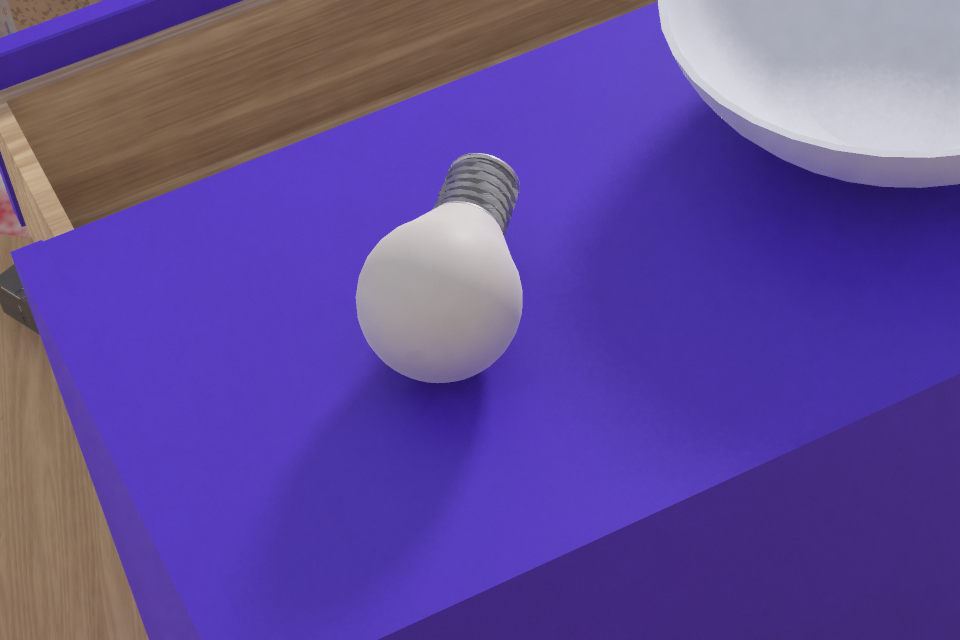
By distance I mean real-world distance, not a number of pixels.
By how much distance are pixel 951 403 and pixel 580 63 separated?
20.5cm

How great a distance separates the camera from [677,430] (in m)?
0.675

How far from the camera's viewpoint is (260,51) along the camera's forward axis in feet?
3.007

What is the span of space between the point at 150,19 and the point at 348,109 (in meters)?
0.109

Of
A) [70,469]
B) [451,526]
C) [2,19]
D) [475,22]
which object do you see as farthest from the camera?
[2,19]

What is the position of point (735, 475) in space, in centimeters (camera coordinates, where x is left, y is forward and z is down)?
(-7.9, 66.0, 4.8)

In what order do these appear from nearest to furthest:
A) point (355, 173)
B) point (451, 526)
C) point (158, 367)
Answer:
point (451, 526), point (158, 367), point (355, 173)

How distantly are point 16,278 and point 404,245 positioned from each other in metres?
0.578

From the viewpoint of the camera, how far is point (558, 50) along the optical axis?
2.665 feet

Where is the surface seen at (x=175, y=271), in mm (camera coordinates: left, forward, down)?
(107, 748, -17)

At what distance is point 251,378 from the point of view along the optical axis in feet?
2.325

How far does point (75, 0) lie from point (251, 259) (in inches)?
18.80

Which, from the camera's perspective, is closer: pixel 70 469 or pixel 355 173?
pixel 355 173

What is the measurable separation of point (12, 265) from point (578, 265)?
560 mm

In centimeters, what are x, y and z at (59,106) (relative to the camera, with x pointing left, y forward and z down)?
(17.5, 88.8, -8.9)

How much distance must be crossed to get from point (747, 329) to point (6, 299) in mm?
613

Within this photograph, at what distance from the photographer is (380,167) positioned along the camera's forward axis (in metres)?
0.776

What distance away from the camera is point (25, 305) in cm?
118.8

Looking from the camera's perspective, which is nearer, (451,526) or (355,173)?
(451,526)

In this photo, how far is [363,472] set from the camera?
2.216 ft

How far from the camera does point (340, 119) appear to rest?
3.137 ft

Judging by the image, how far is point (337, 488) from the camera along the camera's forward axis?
672 mm
